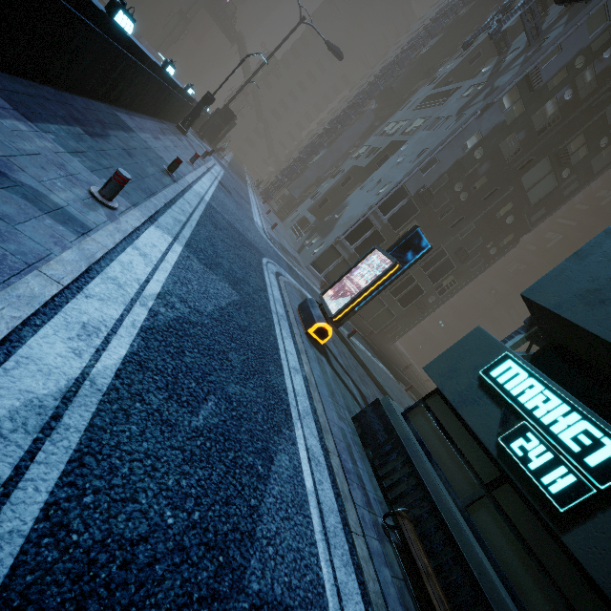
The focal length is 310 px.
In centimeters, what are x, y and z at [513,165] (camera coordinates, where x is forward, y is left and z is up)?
(2216, -1506, 1014)

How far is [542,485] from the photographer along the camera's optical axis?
13.7 ft

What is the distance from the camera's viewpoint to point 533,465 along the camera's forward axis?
14.4 ft

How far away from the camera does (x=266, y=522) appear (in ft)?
10.3

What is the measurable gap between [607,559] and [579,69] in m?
27.2

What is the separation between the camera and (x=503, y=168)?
22.7 metres

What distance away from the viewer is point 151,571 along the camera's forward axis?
2.07 meters

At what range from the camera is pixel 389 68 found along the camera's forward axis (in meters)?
34.0

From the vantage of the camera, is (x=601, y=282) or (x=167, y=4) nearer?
(x=601, y=282)

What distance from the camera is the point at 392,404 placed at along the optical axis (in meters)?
6.79

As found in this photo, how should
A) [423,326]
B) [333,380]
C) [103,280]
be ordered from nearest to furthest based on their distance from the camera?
[103,280]
[333,380]
[423,326]

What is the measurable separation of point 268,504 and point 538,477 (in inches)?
149

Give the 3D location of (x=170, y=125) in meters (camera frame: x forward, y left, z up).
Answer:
(18.02, 7.97, 10.61)

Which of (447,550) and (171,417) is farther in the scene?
(447,550)

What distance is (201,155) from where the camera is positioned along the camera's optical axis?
728 inches

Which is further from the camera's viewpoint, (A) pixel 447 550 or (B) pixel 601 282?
(B) pixel 601 282

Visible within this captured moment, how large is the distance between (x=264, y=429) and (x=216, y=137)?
33.5m

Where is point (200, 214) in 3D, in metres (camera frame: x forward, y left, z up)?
(9.41, 3.25, 2.81)

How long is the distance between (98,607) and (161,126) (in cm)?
1830

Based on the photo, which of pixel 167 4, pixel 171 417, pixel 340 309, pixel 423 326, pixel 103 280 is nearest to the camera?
pixel 171 417

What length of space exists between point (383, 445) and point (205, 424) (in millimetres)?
4156

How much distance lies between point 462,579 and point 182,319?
17.5ft

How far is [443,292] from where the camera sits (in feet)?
88.9
